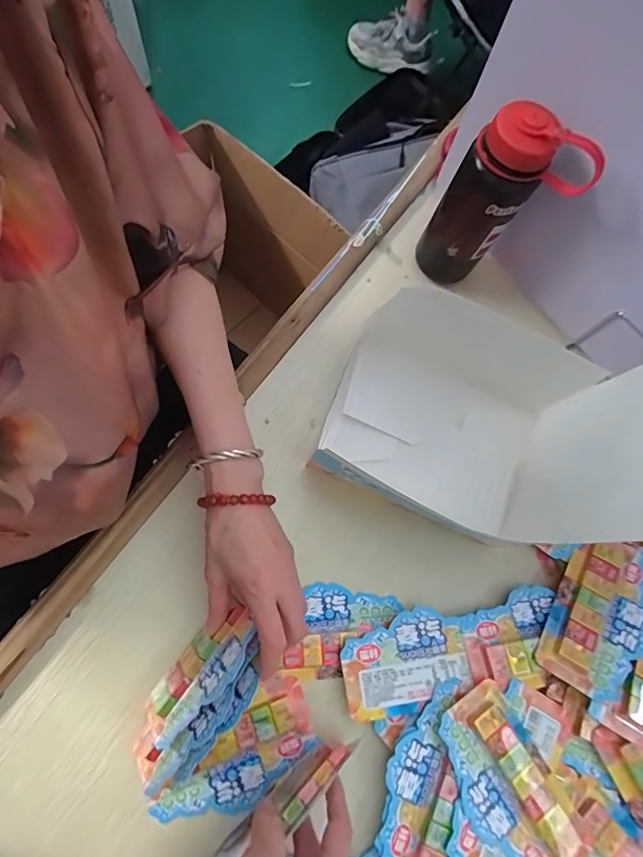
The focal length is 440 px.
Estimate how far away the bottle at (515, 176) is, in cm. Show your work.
Endpoints: (417, 265), (592, 140)
Real size: about 20.3 cm
Size in the image = sqrt((592 - 417)^2 + (265 - 140)^2) = 215 px
Distance from the camera = focal length * real size / size in the image = 440 * 20.3 / 215 = 41.5 cm
